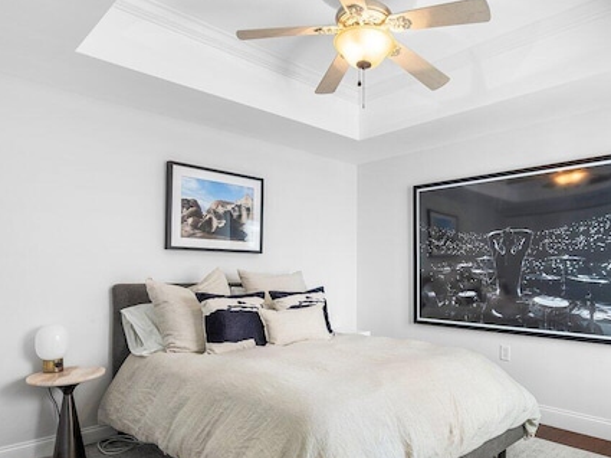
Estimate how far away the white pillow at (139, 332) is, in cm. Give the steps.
Edges: (134, 305), (148, 355)
True size ≈ 35.0 cm
Size in pixels = √((148 - 134)² + (355 - 305)²) = 52 px
Focal length ≈ 440 px
Depth = focal length × true size / size in pixels = 440 × 35.0 / 52 = 296.2 cm
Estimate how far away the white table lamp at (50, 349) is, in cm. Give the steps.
Edges: (50, 324), (50, 373)
True size ≈ 29.0 cm
Size in pixels = 373 - 324 = 49 px
Depth = focal length × true size / size in pixels = 440 × 29.0 / 49 = 260.4 cm
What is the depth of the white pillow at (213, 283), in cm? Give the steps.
Edges: (189, 287), (230, 287)
True size ≈ 30.5 cm
Size in pixels = 230 - 189 = 41 px
Depth = focal length × true size / size in pixels = 440 × 30.5 / 41 = 327.3 cm
